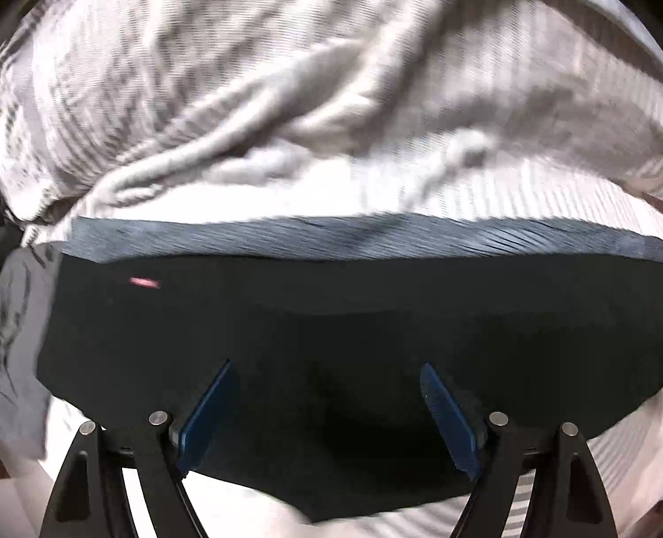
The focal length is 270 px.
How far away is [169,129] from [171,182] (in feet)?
0.218

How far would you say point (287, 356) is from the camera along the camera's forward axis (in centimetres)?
17.2

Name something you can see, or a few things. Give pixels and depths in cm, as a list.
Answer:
- crumpled striped blanket [259, 96]: 20.4 cm
- blue-grey waistband [326, 238]: 19.1 cm
- striped white bed cover [436, 194]: 24.1 cm

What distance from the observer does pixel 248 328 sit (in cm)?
18.2

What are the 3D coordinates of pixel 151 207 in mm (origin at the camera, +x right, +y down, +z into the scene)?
(-211, -75, 267)

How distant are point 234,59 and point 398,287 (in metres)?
0.239

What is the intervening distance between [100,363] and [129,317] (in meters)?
0.059

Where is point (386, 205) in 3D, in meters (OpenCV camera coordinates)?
(0.052, -0.060, 0.249)

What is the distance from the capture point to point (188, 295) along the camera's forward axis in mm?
192

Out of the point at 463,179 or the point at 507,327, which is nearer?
the point at 507,327

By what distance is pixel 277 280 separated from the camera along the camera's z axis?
7.68 inches

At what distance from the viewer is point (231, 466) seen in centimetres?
14.3

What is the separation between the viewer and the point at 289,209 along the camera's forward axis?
0.257 metres

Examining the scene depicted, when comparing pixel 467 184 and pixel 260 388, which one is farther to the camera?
pixel 467 184

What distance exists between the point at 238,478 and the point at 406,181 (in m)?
0.289

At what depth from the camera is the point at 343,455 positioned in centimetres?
14.3

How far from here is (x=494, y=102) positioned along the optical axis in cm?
18.5

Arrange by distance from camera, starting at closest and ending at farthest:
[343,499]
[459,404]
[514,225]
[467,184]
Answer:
[459,404] → [343,499] → [514,225] → [467,184]
